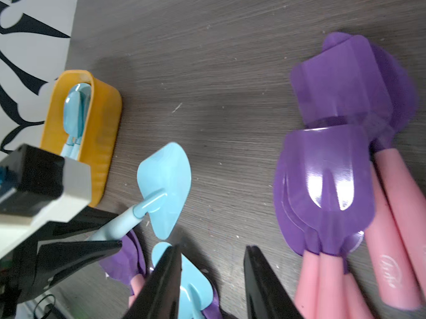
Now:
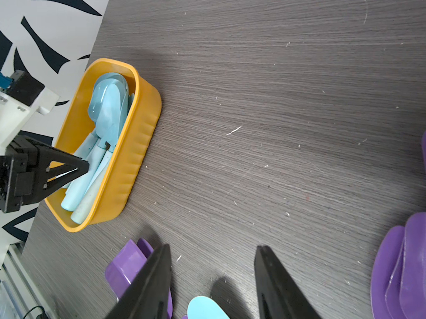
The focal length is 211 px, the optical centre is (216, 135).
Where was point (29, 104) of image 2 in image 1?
moved
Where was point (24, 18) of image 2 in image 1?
[0, 51]
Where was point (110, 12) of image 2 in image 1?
[75, 32]
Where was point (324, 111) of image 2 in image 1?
[238, 74]
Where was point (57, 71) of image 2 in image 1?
[37, 93]
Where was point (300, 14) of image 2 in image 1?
[215, 0]
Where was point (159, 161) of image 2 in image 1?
[125, 149]
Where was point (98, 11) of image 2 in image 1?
[66, 33]
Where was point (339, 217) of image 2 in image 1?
[254, 155]
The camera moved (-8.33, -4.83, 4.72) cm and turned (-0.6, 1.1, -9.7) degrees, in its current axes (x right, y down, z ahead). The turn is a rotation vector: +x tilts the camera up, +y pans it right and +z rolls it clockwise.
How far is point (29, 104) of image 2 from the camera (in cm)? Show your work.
Match in image 1: it moved, so can't triangulate
Estimated depth ≈ 24.6 cm
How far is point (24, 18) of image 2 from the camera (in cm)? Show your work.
Match in image 1: (0, 51)
Lens distortion: small, but non-square pixels can throw off triangulation
Estimated depth ≈ 45.5 cm
